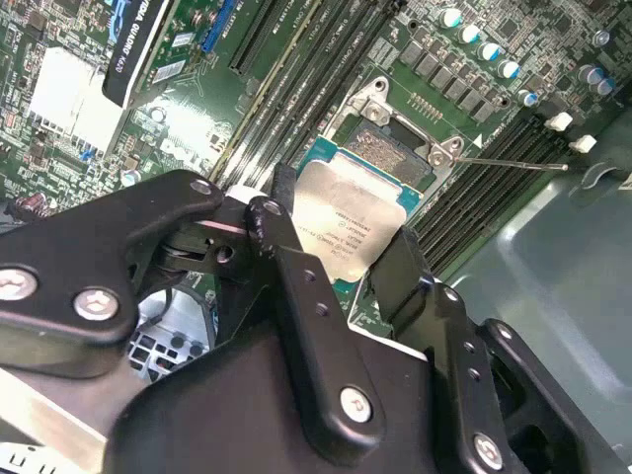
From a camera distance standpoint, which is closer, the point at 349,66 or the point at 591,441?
the point at 591,441

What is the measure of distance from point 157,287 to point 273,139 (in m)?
0.150

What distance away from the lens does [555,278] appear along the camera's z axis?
20.2cm

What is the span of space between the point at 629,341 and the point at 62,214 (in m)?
0.198

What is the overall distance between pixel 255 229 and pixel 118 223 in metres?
0.033

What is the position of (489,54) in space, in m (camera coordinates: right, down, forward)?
(0.097, -0.100, 0.214)

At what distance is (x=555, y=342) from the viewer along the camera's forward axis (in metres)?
0.184

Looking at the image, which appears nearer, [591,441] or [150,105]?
[591,441]

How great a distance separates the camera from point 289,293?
7.6 centimetres

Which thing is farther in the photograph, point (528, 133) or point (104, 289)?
point (528, 133)

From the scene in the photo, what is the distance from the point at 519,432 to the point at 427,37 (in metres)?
0.193

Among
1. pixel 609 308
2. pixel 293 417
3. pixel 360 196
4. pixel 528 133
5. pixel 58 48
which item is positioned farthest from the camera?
pixel 528 133

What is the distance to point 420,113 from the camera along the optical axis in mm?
226

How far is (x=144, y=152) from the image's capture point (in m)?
0.232

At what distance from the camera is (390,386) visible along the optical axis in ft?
0.255

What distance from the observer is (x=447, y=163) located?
24.0 cm

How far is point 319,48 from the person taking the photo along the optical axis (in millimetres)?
208

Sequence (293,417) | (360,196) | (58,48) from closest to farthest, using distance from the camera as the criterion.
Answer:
(293,417)
(360,196)
(58,48)

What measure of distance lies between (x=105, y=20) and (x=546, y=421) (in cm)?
25.1

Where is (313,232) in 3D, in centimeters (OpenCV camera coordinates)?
(0.0, -0.1, 14.6)

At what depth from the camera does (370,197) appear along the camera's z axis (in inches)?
5.53

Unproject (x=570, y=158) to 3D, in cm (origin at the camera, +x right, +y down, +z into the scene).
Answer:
(15.0, -4.5, 22.7)

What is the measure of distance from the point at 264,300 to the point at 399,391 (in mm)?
34
